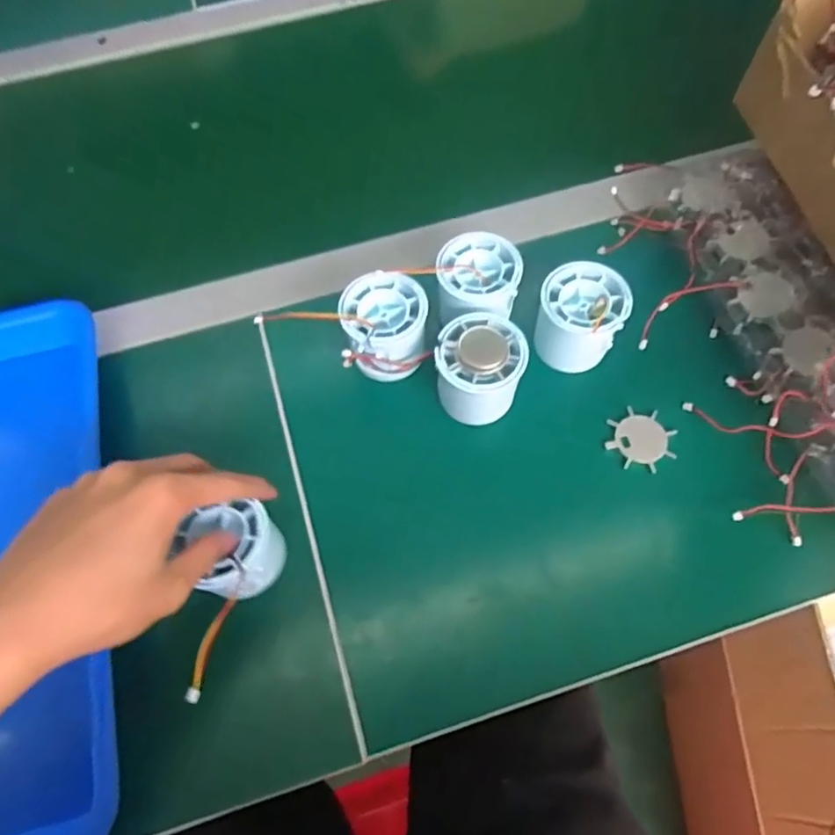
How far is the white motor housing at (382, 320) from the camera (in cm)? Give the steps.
Opposite edges: (382, 271), (382, 382)
Real size ~ 7.4 cm
Size in pixels = 382 - 271 = 111 px
Focal length ~ 600 px
Distance = focal length * real size / size in pixels = 600 * 7.4 / 111 = 40.0 cm
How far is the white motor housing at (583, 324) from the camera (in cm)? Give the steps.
Opposite edges: (581, 261), (581, 373)
Real size ~ 7.6 cm
Size in pixels = 373 - 261 = 112 px
Distance = focal length * real size / size in pixels = 600 * 7.6 / 112 = 40.7 cm
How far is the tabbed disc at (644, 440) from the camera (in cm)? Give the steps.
Opposite edges: (604, 444), (669, 444)
Real size ~ 4.3 cm
Size in pixels = 669 - 604 = 65 px
Distance = focal length * real size / size in pixels = 600 * 4.3 / 65 = 39.7 cm
